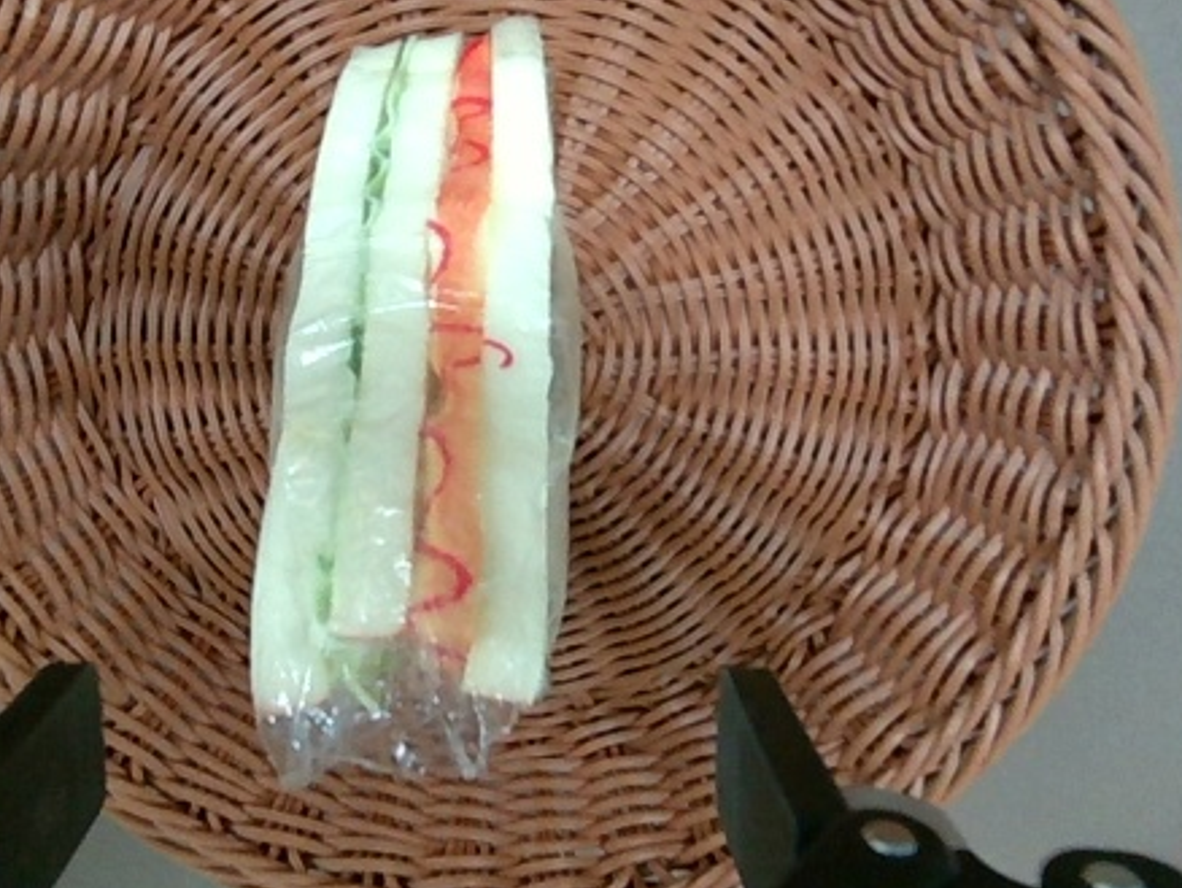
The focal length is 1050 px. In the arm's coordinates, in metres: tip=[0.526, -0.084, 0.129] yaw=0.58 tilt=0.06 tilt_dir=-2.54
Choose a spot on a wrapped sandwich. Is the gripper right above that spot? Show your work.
Wrapped sandwich: at (416, 417)
Spot straight below the gripper: (420, 676)
Gap right in the picture ≈ -0.003 m
Gap up in the picture ≈ 0.038 m
Picture right, in the arm's axes = (cos(yaw), sin(yaw)) = (cos(0.58), sin(0.58)) = (0.836, 0.548)
Picture up, in the arm's axes = (-sin(yaw), cos(yaw)) = (-0.548, 0.836)
Move = gap right · picture right + gap up · picture up = -0.003 · (0.836, 0.548) + 0.038 · (-0.548, 0.836) = (-0.023, 0.030) m
New position = tip + move = (0.526, -0.084) + (-0.023, 0.030) = (0.503, -0.054) m
Length of the move = √((-0.023)² + 0.030²) = 0.038 m
Lined up (within 0.02 m)? 0.038 ≥ 0.02, so no
